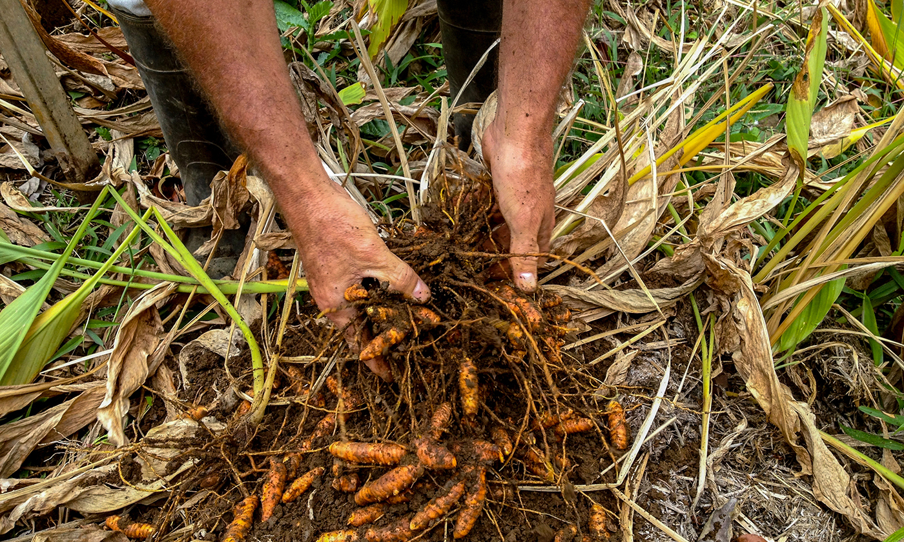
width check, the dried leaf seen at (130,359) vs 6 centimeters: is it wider no
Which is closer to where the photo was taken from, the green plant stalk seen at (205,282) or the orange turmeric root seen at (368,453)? the orange turmeric root
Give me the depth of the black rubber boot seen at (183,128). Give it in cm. 82.8 centimeters
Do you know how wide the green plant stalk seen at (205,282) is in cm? 1.1 centimeters
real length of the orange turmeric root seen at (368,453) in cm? 6.1 centimeters
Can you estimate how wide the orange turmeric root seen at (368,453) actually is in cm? 1.6 centimeters
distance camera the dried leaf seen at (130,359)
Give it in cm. 74.8 centimeters
